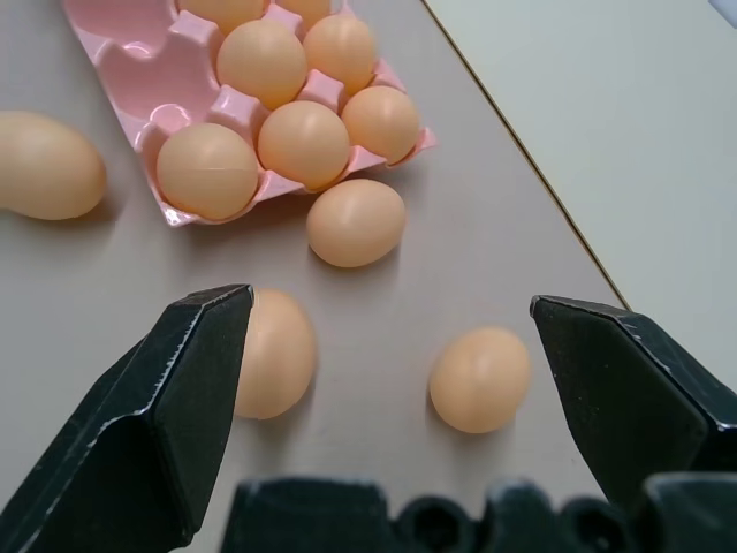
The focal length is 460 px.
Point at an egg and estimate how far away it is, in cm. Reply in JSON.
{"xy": [479, 380], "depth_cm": 17.6}
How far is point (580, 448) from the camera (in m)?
0.084
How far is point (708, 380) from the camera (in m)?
0.062
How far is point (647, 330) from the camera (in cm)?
7.1
